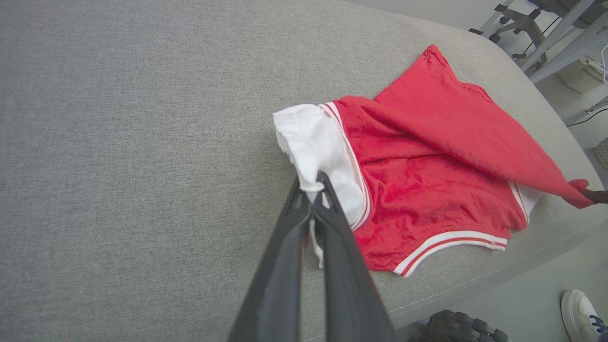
- How far from the camera would you say the surface at column 553, row 189 is, in cm? Just the number.
= 27.4
- Answer this for the image: the surface at column 551, row 180 closer to the camera than the surface at column 167, row 249? Answer yes or no.
= no
- Which is further into the scene, the surface at column 456, row 246 or the surface at column 515, row 96?
= surface at column 515, row 96
- Judging by depth only, is the surface at column 374, row 45 nearer to the viewer than the surface at column 399, row 253? Answer yes or no.
= no
